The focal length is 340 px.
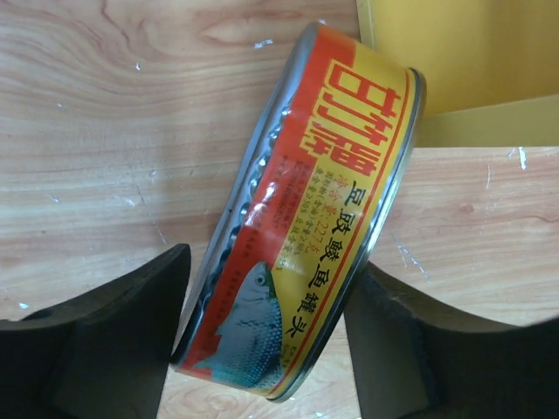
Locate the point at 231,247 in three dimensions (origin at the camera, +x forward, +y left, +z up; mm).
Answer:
(99, 13, -12)

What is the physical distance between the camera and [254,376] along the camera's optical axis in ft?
0.354

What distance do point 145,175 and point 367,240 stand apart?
11.0 cm

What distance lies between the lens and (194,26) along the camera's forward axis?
0.154m

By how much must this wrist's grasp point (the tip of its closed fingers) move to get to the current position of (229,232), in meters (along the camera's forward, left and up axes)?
(-0.049, 0.008, 0.012)

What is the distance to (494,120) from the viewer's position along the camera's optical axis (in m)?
0.098

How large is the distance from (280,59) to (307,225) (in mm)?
99

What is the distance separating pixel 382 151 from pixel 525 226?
0.157 meters

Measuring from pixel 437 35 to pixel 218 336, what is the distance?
16.3cm

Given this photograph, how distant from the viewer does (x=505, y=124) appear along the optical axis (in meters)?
0.095

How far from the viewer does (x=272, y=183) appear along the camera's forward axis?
98 millimetres

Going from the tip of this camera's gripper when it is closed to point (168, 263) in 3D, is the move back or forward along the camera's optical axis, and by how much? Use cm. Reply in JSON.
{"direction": "back", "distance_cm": 3.1}

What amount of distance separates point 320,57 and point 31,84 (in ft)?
0.421

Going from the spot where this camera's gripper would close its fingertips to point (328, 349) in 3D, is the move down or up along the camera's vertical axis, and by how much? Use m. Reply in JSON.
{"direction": "down", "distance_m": 0.062}

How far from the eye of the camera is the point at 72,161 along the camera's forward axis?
0.508 feet

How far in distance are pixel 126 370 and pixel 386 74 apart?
0.376ft

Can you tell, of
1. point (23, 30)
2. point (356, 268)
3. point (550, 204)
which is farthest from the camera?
point (550, 204)

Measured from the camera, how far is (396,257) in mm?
191

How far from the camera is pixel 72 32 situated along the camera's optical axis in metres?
0.146

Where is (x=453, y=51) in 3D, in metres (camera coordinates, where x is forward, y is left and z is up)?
(0.161, -0.085, 0.075)

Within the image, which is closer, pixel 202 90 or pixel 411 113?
pixel 411 113

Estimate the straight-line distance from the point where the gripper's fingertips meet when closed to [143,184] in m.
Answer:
0.066

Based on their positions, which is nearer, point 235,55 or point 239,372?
point 239,372

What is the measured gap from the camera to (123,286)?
9.6cm

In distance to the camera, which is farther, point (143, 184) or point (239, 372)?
point (143, 184)

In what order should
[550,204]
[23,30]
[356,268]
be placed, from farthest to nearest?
[550,204]
[23,30]
[356,268]

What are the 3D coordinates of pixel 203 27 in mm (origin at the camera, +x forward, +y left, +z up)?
(155, 34, 83)
